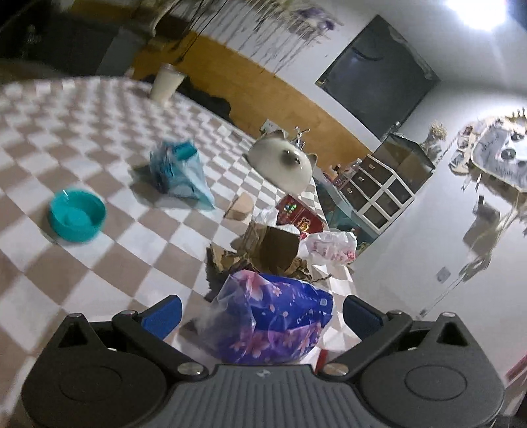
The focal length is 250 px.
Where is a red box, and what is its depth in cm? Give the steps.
Pixel: (298, 217)
Endpoints: (276, 207), (326, 224)
Apparent span = √((326 − 276)² + (224 − 207)²) = 53 px
Physical span ≈ 8.9 cm
Distance from the camera = focal length × physical span / apparent span = 250 × 8.9 / 53 = 42.0 cm
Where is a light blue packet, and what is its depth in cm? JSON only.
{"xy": [180, 171], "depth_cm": 24.5}
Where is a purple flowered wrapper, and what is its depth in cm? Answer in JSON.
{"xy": [270, 323], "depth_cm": 16.1}
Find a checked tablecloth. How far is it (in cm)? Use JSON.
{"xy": [99, 270], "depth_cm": 15.1}
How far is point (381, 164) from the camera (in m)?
1.12
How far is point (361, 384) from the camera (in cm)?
5.2
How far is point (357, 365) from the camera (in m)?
0.06
